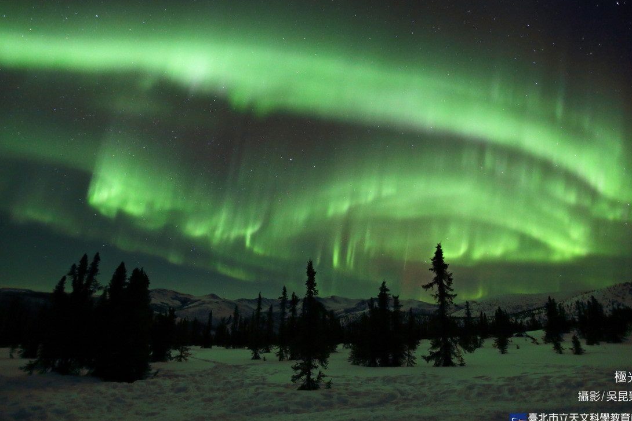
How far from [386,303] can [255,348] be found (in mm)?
23643

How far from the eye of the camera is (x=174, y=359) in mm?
47098

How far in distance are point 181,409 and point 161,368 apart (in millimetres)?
21546

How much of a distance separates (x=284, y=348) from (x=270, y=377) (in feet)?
90.2

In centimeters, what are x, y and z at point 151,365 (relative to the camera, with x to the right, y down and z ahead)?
(-1889, 1806, 3828)

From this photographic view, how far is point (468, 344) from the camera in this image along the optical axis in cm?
5235

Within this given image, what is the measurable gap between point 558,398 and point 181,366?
35.0 m

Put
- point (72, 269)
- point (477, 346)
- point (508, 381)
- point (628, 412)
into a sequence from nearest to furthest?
1. point (628, 412)
2. point (508, 381)
3. point (72, 269)
4. point (477, 346)

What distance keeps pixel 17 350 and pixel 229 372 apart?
178ft

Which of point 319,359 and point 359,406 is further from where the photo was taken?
point 319,359

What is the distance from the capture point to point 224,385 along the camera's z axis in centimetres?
2227

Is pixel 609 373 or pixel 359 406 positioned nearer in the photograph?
pixel 359 406

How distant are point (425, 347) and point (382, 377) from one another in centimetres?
5074

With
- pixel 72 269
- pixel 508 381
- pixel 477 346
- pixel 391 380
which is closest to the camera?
pixel 508 381

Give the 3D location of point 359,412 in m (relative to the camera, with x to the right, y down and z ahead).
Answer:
(1.81, 8.42, 13.54)

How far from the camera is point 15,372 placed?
25730 millimetres

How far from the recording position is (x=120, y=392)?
1922 cm

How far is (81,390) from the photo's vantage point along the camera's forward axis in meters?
19.0

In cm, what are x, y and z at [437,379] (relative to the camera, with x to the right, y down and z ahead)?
(805, 1131, 2177)

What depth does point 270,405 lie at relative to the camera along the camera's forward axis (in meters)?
15.2

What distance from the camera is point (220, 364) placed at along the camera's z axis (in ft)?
136

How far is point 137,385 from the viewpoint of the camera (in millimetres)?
21789

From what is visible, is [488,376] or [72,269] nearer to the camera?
[488,376]
